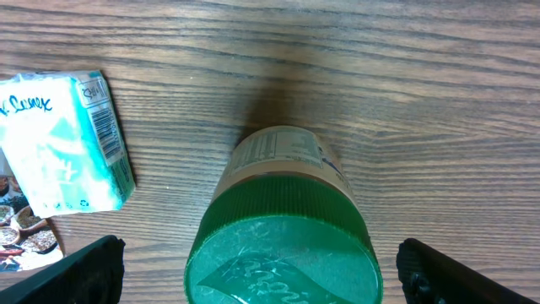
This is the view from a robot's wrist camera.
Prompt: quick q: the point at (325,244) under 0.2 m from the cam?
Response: Yes

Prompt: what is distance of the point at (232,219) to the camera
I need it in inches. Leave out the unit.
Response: 3

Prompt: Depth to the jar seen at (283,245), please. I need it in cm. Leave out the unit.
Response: 8

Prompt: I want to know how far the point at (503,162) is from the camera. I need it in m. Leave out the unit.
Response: 0.16

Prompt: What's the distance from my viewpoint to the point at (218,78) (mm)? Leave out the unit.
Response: 146

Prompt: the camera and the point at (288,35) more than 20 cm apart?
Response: No

